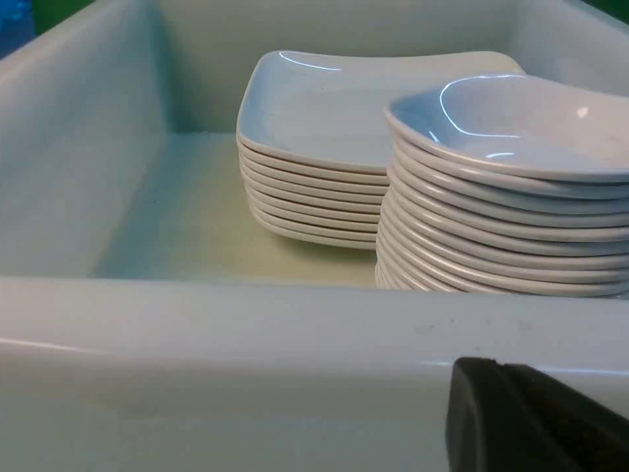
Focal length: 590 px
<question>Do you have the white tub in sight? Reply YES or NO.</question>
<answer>YES</answer>
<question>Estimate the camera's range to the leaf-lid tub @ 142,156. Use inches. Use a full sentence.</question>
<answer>I'd need a view that shows the leaf-lid tub, and this one doesn't.</answer>
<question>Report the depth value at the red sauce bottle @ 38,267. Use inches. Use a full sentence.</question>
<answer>I can't tell, because I don't see any red sauce bottle.</answer>
